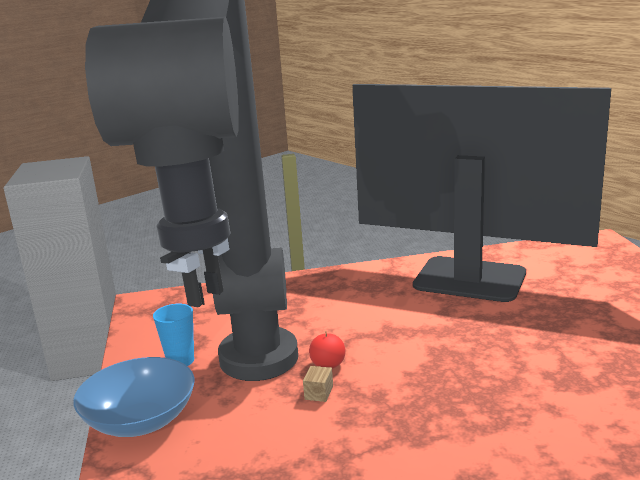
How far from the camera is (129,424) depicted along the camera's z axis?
1.07 m

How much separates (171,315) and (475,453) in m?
0.60

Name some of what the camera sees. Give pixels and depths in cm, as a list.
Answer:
- bowl (134, 396): 122.2 cm
- block (318, 383): 117.6 cm

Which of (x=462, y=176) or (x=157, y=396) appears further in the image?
(x=462, y=176)

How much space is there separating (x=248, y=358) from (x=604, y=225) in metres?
3.07

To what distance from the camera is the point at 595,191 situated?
4.543 ft

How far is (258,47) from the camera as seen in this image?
17.545ft

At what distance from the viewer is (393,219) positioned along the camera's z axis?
62.46 inches

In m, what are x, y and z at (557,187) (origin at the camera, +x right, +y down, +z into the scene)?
(0.465, -0.103, 1.412)

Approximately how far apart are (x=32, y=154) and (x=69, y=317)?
206.3 cm

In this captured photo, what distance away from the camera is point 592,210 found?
140.1 centimetres

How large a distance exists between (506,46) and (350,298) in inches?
113.50

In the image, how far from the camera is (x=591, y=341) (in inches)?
51.38

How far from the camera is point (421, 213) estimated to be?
1553mm

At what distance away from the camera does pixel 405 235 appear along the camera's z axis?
13.052ft

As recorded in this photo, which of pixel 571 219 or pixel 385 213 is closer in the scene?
pixel 571 219

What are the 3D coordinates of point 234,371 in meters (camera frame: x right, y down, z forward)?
(-0.149, 0.229, 1.257)

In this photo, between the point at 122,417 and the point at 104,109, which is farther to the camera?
the point at 122,417
